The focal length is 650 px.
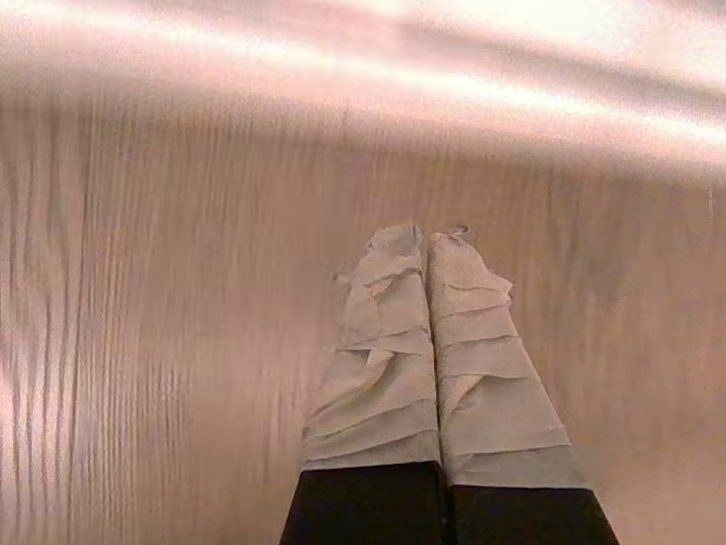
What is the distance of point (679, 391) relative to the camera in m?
0.559

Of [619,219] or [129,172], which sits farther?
[619,219]

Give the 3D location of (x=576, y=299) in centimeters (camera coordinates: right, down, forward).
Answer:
(14.6, 1.9, 45.1)

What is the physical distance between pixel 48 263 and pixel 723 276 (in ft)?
1.608

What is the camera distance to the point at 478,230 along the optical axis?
38.6cm

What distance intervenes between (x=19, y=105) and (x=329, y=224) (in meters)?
0.150

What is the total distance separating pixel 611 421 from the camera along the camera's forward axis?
1.732 ft

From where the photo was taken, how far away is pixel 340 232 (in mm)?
342

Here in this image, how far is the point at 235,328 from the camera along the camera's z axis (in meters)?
0.335

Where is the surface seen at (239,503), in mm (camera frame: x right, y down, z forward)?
(-72, 135, 380)

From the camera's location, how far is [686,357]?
0.545 meters

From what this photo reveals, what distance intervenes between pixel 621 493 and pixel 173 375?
17.00 inches

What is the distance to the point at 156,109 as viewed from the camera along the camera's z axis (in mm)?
277

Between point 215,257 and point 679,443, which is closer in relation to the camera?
point 215,257

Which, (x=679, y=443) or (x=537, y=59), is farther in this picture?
(x=679, y=443)

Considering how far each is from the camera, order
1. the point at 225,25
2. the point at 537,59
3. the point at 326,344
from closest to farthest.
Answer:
1. the point at 225,25
2. the point at 537,59
3. the point at 326,344

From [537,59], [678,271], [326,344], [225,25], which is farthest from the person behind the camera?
[678,271]

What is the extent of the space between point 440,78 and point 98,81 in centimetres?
13.7

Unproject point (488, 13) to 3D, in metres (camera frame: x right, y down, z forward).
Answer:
(0.049, -0.100, 0.253)

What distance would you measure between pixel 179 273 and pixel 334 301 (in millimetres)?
87

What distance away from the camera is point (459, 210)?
37.4 centimetres

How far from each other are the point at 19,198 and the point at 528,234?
11.10 inches

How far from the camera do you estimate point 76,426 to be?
31.4cm
